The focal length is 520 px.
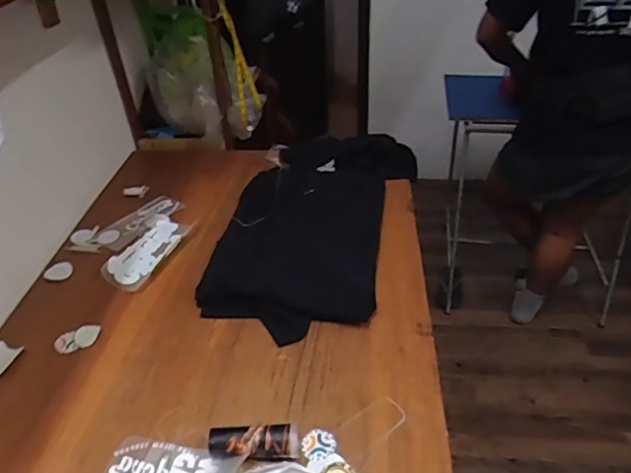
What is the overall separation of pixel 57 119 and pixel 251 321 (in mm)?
804

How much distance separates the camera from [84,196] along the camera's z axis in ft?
4.71

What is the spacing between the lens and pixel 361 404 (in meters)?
0.92

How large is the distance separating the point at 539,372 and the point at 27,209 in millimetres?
1782

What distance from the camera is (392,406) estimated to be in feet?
2.98

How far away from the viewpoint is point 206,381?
947 mm

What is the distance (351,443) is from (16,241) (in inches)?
34.13

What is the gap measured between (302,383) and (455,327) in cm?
129.0

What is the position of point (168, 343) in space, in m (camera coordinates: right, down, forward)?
(-0.292, 0.212, 1.022)

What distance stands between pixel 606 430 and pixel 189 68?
1853 millimetres

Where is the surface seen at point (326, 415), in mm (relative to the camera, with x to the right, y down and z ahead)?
(19, 312, 896)

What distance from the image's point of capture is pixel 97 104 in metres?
1.51

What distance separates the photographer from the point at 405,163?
1.60 meters

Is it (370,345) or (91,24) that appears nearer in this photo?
(370,345)

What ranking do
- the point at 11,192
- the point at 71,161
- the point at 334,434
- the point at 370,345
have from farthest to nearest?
the point at 71,161, the point at 11,192, the point at 370,345, the point at 334,434

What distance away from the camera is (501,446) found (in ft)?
5.52

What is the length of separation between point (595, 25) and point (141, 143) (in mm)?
1401

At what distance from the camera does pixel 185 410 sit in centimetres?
90.5

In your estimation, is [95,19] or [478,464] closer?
[95,19]

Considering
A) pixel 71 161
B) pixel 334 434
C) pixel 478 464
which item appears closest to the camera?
pixel 334 434

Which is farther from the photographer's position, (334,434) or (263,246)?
(263,246)

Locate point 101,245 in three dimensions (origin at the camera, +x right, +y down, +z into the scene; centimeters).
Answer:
(-53.8, 2.2, 129.2)

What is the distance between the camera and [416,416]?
0.89 m
